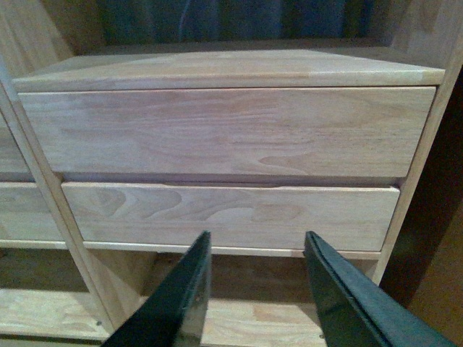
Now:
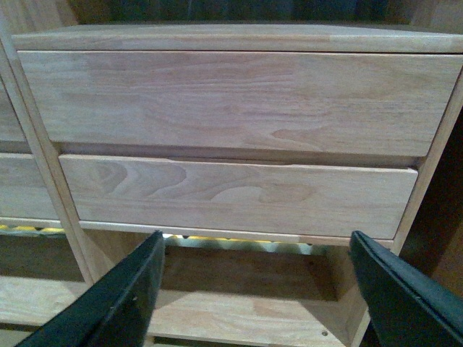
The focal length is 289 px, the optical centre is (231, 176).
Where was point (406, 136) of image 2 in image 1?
[386, 160]
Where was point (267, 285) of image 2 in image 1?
[266, 290]
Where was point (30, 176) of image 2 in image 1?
[35, 203]
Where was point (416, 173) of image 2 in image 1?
[398, 191]
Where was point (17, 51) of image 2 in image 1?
[17, 93]
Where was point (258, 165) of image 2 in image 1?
[249, 188]
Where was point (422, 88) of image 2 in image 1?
[398, 117]
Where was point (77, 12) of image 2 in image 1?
[71, 43]
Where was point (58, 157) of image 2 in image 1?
[61, 185]
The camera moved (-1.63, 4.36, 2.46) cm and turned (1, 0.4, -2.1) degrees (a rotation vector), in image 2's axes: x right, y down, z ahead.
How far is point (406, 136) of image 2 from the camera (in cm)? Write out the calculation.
Match in image 1: (386, 160)
Lens distortion: small
With the camera's turn undone = (386, 160) rotated by (-1, -0.4, 2.1) degrees = (384, 171)
Shift in y = 171 - 136 = 35 px
Pixels from centre = 171 - 176 = -5 px
Depth = (focal length * move down - pixels from centre * move ahead) / shift = (289 * 4.36 - (-5) * 2.46) / 35 = (1260.04 - (-12.3)) / 35 = 1272.34 / 35 = 36.4 cm
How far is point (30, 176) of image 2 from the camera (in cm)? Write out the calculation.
Match in image 1: (35, 203)
Lens distortion: small
With the camera's turn undone = (35, 203) rotated by (-1, -0.4, 2.1) degrees = (31, 201)
Shift in y = 201 - 176 = 25 px
Pixels from centre = 201 - 176 = 25 px
Depth = (focal length * move down - pixels from centre * move ahead) / shift = (289 * 4.36 - 25 * 2.46) / 25 = (1260.04 - 61.5) / 25 = 1198.54 / 25 = 47.9 cm
